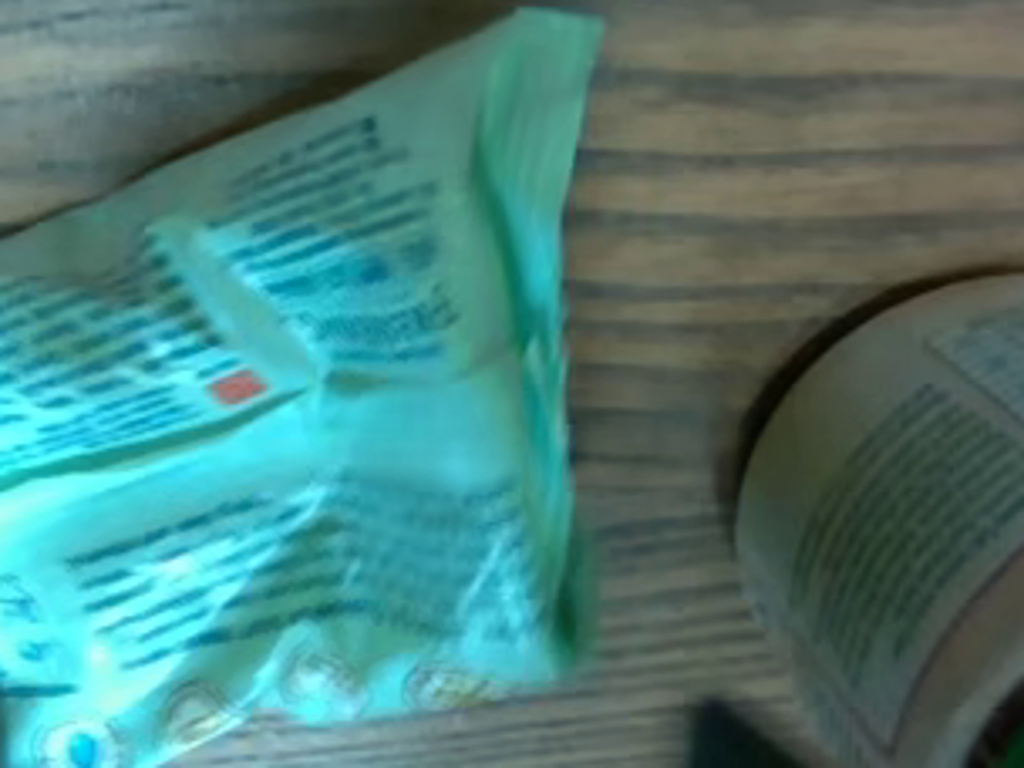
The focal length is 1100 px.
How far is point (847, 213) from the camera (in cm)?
13.7
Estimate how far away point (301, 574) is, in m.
0.127
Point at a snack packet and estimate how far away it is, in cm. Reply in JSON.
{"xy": [133, 466], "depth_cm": 12.4}
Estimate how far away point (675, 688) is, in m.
0.168
